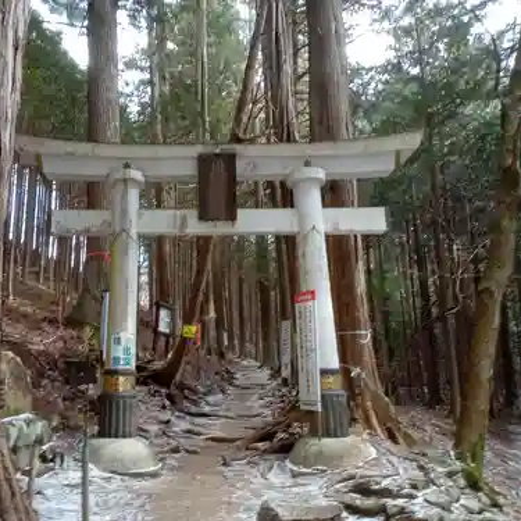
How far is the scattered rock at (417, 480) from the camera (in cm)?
474.2
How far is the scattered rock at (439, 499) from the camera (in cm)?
440.0
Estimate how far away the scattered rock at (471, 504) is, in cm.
455.1
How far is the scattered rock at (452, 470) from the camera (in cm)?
525.8
